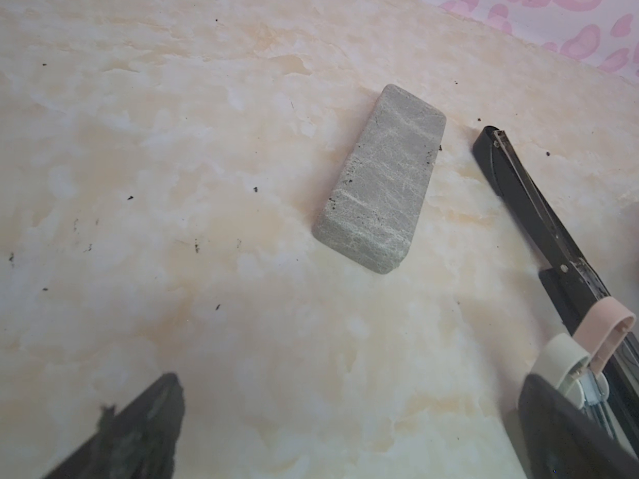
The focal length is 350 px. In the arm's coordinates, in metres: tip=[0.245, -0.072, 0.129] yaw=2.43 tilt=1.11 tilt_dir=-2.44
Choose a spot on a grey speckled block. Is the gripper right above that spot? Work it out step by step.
Grey speckled block: pixel (368, 219)
Spot straight below the gripper: (274, 429)
Error right in the image ≈ 0.046 m
Error up in the image ≈ 0.112 m
Image right, in the arm's axes = (cos(yaw), sin(yaw)) = (cos(2.43), sin(2.43)) = (-0.757, 0.653)
Image up, in the arm's axes = (-sin(yaw), cos(yaw)) = (-0.653, -0.757)
Move = error right · image right + error up · image up = 0.046 · (-0.757, 0.653) + 0.112 · (-0.653, -0.757) = (-0.108, -0.055) m
Goal = tip + move = (0.245, -0.072) + (-0.108, -0.055) = (0.137, -0.127) m
Distance to move = √((-0.108)² + (-0.055)²) = 0.121 m
Lined up (within 0.02 m)? 0.121 ≥ 0.02, so no
